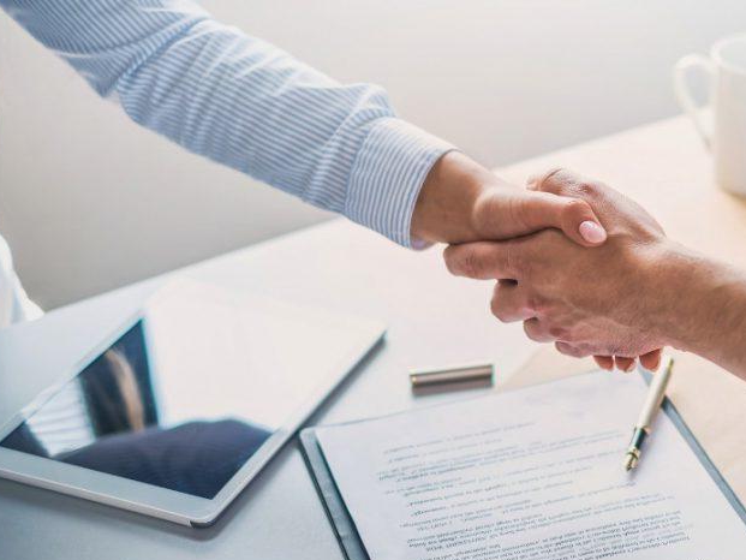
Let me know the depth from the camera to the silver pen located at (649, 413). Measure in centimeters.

Around 96.6 cm

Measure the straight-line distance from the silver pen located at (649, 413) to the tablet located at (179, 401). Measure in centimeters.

Around 28.2 cm

